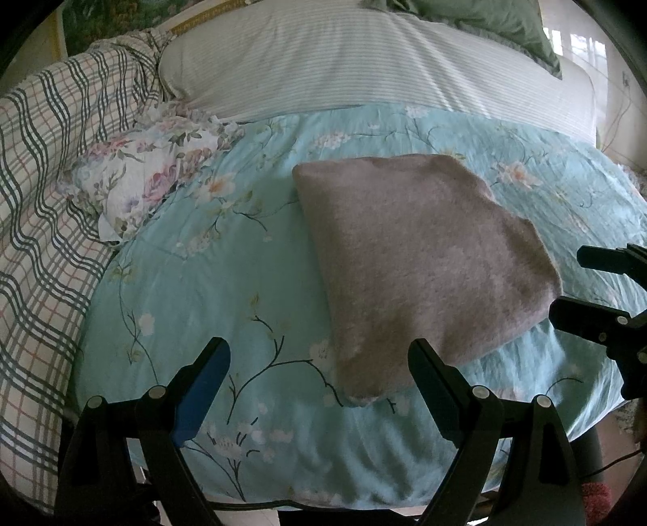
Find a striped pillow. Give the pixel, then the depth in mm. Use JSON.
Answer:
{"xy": [363, 64], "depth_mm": 439}

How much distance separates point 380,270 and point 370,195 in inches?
3.85

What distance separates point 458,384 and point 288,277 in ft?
0.689

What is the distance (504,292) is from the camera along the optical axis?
6.68 inches

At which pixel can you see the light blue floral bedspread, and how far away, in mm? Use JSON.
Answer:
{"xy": [225, 283], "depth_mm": 273}

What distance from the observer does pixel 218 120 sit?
558 millimetres

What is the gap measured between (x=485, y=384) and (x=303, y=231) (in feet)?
0.848

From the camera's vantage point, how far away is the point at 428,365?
92 millimetres

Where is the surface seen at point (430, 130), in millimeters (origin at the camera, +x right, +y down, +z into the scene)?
(243, -303, 443)

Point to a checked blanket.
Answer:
(49, 201)

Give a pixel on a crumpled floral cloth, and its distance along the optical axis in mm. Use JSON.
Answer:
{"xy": [150, 182], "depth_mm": 402}

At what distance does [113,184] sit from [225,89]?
1.238 ft

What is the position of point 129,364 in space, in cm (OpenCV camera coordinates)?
(-21.4, 10.6, 20.9)

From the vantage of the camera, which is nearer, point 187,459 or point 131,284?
point 187,459

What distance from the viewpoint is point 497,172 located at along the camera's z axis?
0.358 m

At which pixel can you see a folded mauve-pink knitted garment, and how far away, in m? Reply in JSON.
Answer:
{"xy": [421, 266], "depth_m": 0.191}

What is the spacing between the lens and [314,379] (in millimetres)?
189

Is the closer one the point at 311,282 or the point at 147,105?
the point at 311,282

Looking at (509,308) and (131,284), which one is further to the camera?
(131,284)

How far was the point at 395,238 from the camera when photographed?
210 millimetres

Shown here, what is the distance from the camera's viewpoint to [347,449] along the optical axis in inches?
5.95

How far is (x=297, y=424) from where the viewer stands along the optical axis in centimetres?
16.7

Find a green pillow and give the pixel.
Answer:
[501,24]
